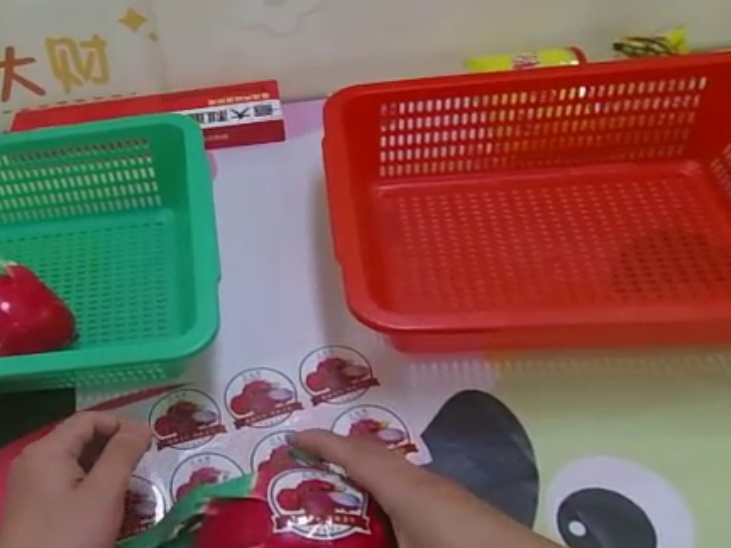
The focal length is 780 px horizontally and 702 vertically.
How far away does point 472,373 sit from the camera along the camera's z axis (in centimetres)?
62.0

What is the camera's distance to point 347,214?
0.575 meters

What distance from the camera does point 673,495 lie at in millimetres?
567

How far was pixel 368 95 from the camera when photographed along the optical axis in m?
0.652

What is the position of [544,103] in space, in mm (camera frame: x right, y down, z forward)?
(143, -160, 706)

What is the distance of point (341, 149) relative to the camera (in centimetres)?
61.8

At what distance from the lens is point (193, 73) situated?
0.781 metres

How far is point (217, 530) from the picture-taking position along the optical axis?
462mm

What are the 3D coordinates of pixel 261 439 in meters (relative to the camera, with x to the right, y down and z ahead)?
(-0.076, 0.133, 0.574)

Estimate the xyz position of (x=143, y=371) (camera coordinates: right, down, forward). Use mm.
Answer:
(-168, 84, 584)

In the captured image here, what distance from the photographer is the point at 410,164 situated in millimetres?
730

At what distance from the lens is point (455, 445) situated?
58.1 centimetres
